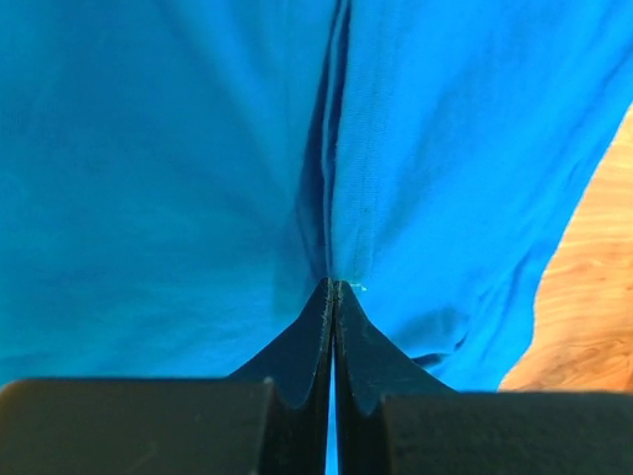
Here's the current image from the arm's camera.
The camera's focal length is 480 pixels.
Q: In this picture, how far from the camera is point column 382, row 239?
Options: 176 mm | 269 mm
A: 176 mm
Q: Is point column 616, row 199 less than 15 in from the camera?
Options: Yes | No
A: Yes
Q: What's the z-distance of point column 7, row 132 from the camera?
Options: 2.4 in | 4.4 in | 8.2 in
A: 4.4 in
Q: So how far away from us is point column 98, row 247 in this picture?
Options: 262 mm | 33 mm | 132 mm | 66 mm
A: 132 mm
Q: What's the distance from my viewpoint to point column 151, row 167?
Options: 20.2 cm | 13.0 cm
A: 13.0 cm
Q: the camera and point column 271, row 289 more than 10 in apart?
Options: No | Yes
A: No
